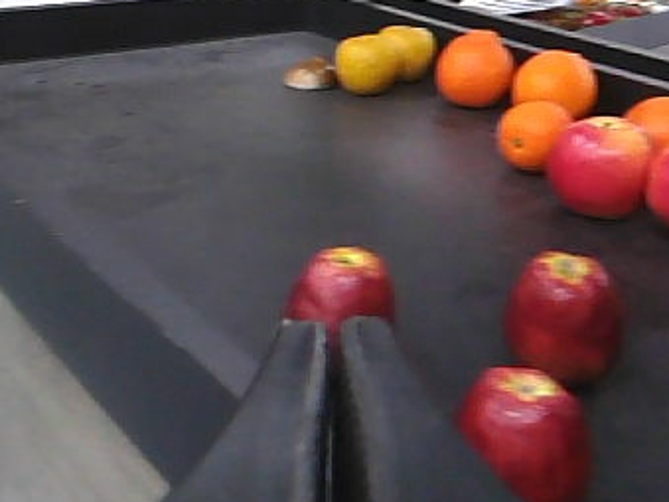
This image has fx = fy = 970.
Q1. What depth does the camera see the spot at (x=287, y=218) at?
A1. 87.5 cm

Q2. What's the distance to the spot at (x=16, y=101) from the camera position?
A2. 114.7 cm

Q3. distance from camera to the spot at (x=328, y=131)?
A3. 110.4 cm

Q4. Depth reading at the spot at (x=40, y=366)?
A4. 97.8 cm

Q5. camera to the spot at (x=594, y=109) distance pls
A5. 114.5 cm

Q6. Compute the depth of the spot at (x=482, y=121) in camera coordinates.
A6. 116.0 cm

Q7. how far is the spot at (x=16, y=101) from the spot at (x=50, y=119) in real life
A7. 8.2 cm

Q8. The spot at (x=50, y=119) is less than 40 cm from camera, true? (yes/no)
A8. No

